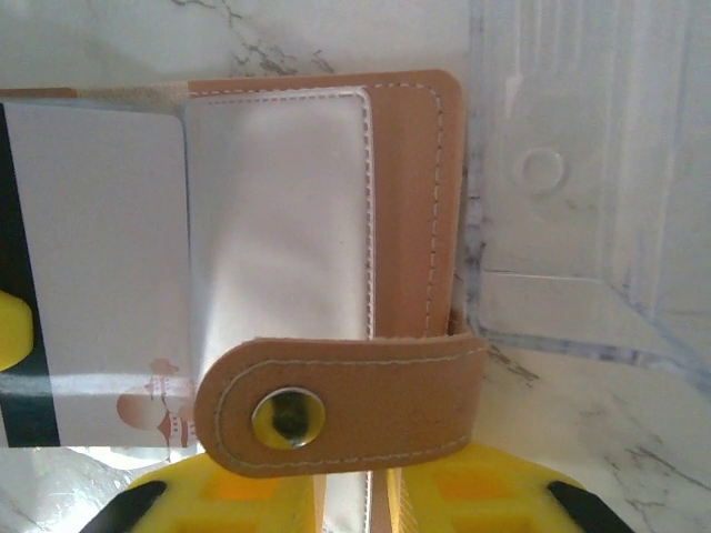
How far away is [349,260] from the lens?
8.4 cm

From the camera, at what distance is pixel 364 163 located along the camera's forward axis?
7.9 centimetres

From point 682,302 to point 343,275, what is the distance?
0.184 ft

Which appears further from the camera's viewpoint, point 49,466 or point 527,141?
point 49,466

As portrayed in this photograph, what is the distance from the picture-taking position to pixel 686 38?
61 millimetres

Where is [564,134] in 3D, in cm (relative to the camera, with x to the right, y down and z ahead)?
(3.4, -2.2, 7.0)

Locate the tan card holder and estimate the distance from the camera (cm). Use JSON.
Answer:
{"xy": [406, 200], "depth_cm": 7.9}

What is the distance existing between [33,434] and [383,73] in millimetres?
123

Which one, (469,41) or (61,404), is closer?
(469,41)

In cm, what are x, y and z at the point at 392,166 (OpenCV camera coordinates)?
(0.7, -1.9, 7.8)

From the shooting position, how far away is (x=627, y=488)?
7.7cm

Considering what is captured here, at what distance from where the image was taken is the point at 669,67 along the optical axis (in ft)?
0.204

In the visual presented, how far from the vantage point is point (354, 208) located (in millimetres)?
81

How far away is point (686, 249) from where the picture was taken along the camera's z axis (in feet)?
0.216

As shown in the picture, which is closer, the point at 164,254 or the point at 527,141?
the point at 527,141

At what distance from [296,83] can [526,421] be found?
0.078m

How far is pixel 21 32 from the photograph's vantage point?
0.120 metres

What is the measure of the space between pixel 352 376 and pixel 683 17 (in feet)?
0.223
